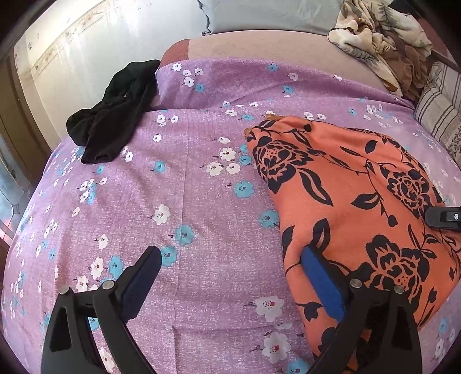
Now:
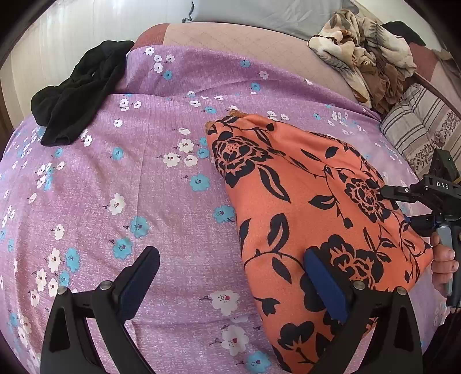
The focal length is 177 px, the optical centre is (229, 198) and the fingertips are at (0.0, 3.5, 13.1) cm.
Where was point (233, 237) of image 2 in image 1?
[279, 242]
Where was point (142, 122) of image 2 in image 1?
[181, 135]
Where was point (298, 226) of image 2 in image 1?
[340, 230]
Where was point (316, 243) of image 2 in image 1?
[360, 244]
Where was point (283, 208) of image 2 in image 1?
[325, 213]
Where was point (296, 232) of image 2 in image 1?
[338, 236]
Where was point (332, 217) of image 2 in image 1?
[376, 216]
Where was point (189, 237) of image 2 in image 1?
[235, 244]
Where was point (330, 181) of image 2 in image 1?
[372, 177]
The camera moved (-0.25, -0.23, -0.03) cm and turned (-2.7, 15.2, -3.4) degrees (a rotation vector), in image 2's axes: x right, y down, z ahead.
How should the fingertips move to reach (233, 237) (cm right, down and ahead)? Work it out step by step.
Same point in image 1: (279, 242)
Lens distortion: small
With the camera's turn undone = (279, 242) rotated by (2.7, -15.2, 3.4) degrees = (228, 233)
Parallax in x = 228 − 233 = -5 px, too small to triangulate
Depth by eye ≈ 16.2 cm
Right of the camera = (x − centre x) × depth / focal length = (233 − 229) × 16.2 / 177 = 0.4 cm
Down from the camera = (y − centre y) × depth / focal length = (237 − 198) × 16.2 / 177 = 3.6 cm
From the fingertips = (right, down, depth) − fingertips = (0.4, 3.6, 16.2) − (0.0, 3.5, 13.1) = (0.4, 0.1, 3.1) cm
Between the fingers? no
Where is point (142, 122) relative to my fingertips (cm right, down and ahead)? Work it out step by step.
Same point in image 1: (181, 135)
Lens distortion: too large to triangulate
Depth by eye ≈ 25.2 cm
Right of the camera ≈ -14.6 cm
Down from the camera ≈ -12.7 cm
From the fingertips = (right, down, depth) − fingertips = (-14.6, -12.7, 25.2) − (0.0, 3.5, 13.1) = (-14.6, -16.2, 12.1) cm
Between the fingers? no
